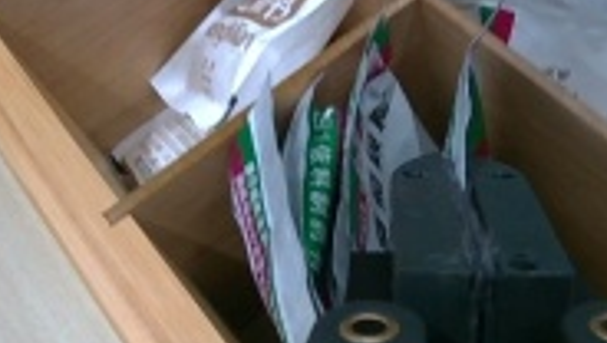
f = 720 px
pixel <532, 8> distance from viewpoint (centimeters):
13.4
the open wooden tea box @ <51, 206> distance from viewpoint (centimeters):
13.0
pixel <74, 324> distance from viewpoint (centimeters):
20.2
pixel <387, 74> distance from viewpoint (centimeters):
14.0
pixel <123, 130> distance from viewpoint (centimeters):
21.3
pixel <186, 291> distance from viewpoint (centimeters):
11.5
